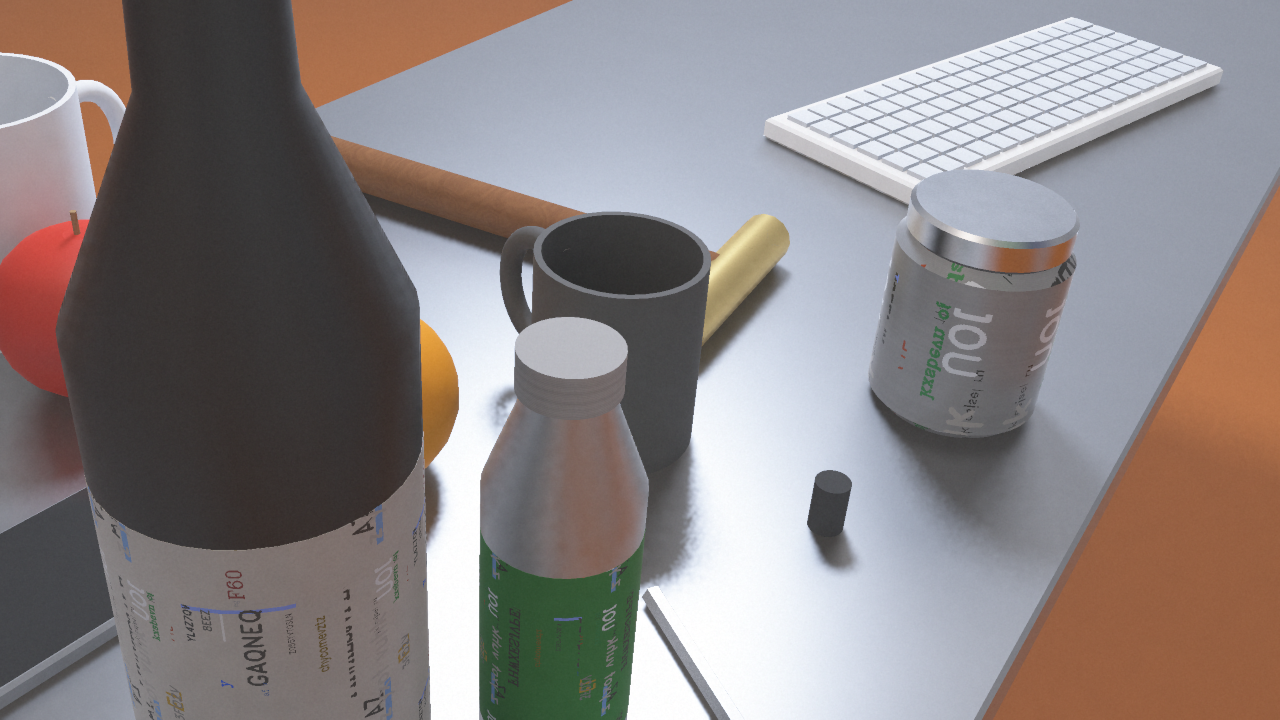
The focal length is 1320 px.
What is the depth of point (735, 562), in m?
0.506
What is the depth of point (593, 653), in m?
0.383
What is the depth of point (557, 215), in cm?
68.1
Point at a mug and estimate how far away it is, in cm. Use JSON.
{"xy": [642, 320], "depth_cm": 50.2}
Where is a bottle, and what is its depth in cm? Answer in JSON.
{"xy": [561, 533], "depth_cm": 35.4}
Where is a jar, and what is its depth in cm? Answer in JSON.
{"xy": [973, 302], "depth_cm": 54.0}
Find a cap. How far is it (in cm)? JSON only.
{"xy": [829, 503], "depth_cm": 51.2}
